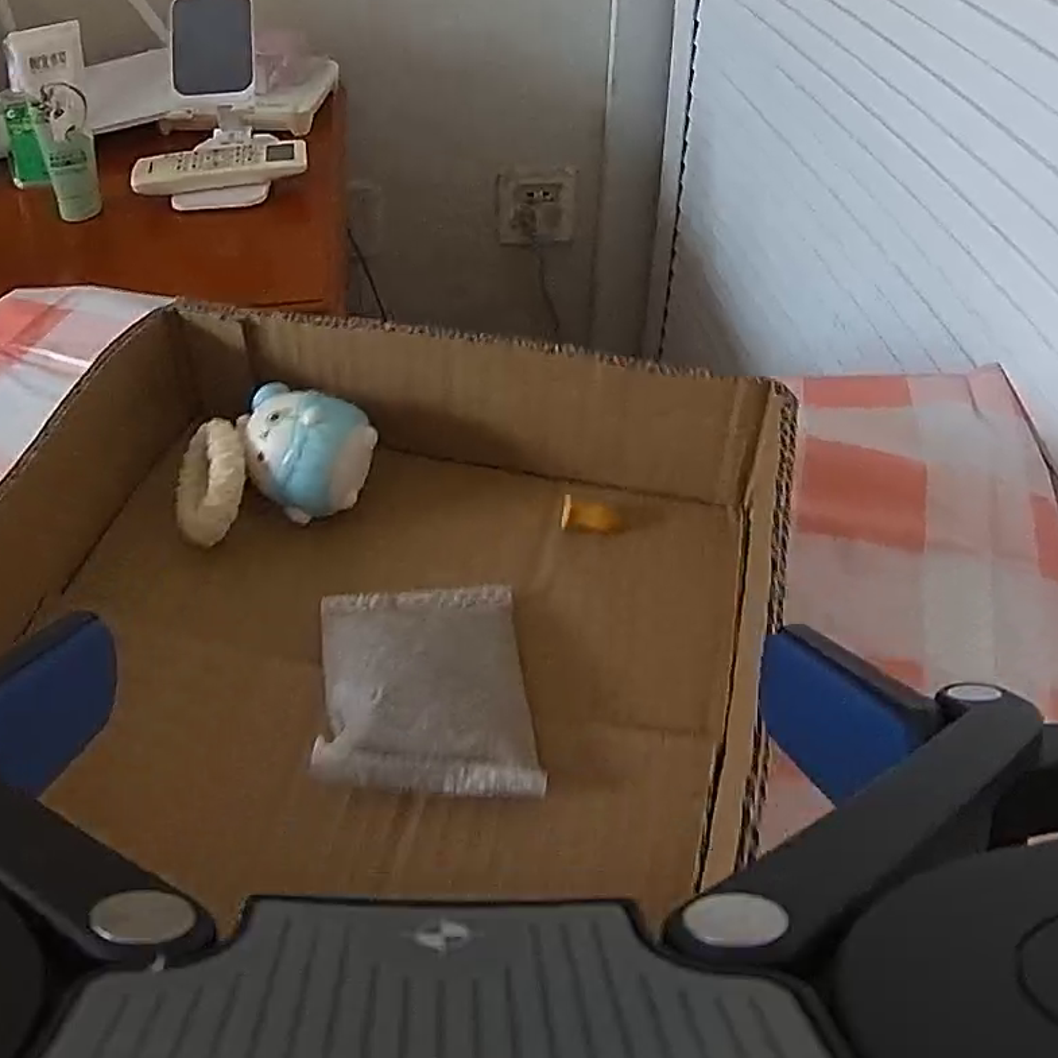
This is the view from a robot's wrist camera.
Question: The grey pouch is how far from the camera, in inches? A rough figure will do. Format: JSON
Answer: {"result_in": 12}

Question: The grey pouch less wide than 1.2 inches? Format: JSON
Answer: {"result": false}

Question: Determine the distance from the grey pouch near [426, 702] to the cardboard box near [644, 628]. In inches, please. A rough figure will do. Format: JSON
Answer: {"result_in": 3}

